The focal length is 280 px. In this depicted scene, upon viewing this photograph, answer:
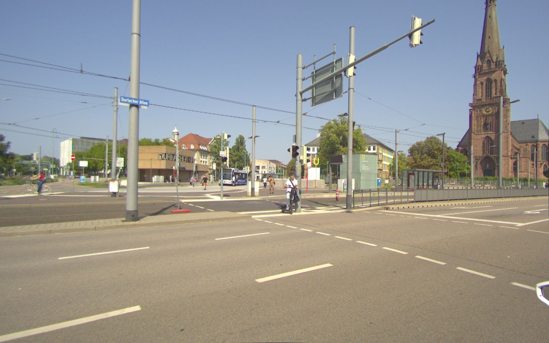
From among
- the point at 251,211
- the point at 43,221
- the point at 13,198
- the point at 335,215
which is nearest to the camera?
the point at 43,221

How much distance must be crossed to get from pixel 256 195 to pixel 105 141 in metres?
31.6

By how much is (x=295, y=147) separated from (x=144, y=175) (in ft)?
195

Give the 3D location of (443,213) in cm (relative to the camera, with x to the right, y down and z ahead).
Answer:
(706, 161, 1191)

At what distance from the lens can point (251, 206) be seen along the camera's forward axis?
14839 mm

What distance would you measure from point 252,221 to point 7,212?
10123 millimetres

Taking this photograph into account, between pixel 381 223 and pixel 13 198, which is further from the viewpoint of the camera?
pixel 13 198

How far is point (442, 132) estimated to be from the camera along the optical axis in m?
20.2

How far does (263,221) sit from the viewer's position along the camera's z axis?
8990 millimetres

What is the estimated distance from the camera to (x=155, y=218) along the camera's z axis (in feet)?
29.7

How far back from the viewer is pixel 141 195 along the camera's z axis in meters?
18.9

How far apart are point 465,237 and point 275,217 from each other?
5779 mm

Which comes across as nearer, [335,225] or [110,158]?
[335,225]

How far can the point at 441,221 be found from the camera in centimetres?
958

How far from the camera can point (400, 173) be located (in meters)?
35.2

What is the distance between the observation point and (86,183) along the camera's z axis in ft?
123

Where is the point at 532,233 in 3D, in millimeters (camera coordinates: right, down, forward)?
(6762, 1530, 7447)

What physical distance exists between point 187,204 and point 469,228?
1254cm

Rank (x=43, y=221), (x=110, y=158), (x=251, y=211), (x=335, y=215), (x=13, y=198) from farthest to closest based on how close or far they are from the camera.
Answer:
(x=110, y=158), (x=13, y=198), (x=251, y=211), (x=335, y=215), (x=43, y=221)

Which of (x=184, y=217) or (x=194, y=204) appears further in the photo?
(x=194, y=204)

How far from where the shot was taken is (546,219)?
10151 mm

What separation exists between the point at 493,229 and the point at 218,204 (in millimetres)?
12092

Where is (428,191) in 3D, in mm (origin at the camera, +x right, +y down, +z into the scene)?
(10175, 1152, 18832)
